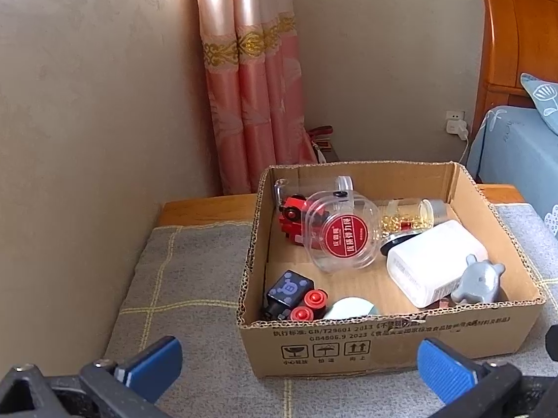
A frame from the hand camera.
Q1. Which side should I shove the wooden headboard seen at (557, 25) from, right or left, so it slides out of the frame across the more distant side edge? Return JSON.
A1. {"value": "right"}

Q2. To slide the wooden headboard seen at (557, 25) toward the centre of the photo, which side of it should you push on, left or right? Return JSON.
A2. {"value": "right"}

